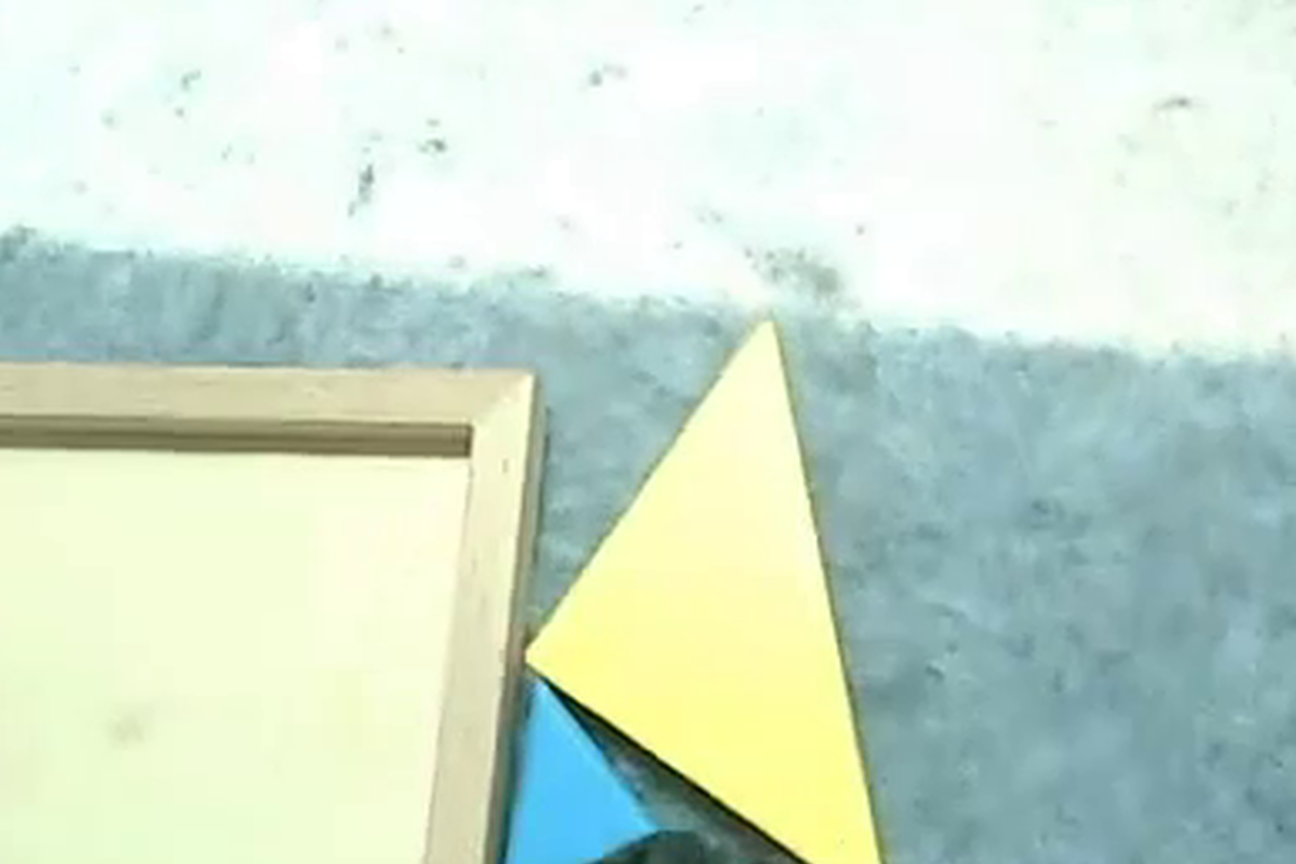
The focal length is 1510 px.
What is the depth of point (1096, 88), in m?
0.259
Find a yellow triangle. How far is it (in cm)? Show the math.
Position in the image: (691, 631)
Endpoints: (540, 674), (833, 615)
Size in pixels = √((833 - 540)² + (674 - 615)²) = 299 px
True size ≈ 4.6 cm
Depth = focal length · true size / size in pixels = 1510 · 4.6 / 299 = 23.2 cm
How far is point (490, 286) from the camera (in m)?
0.260
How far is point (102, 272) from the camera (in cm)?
26.8
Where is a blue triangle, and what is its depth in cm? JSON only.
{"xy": [574, 808], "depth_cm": 22.9}
